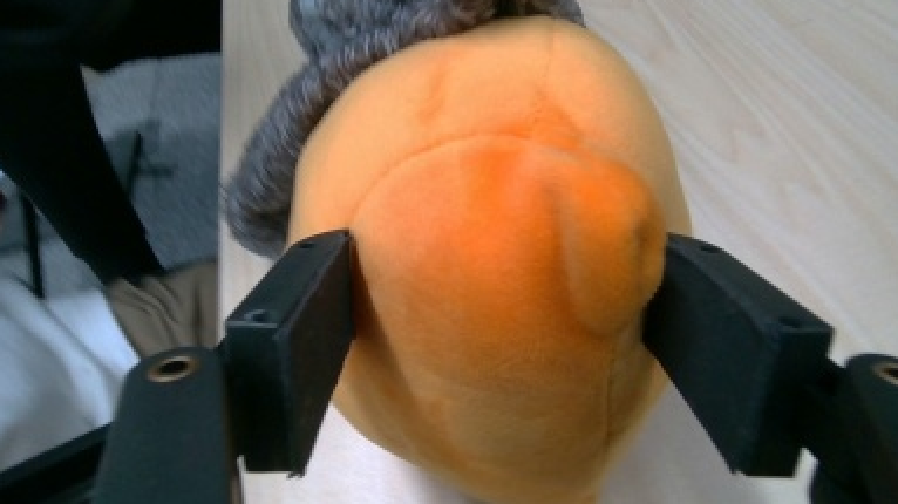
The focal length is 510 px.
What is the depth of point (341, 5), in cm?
14.8
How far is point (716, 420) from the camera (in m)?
0.076
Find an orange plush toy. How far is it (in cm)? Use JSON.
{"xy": [486, 162], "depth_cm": 8.2}
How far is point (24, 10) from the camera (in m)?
0.283
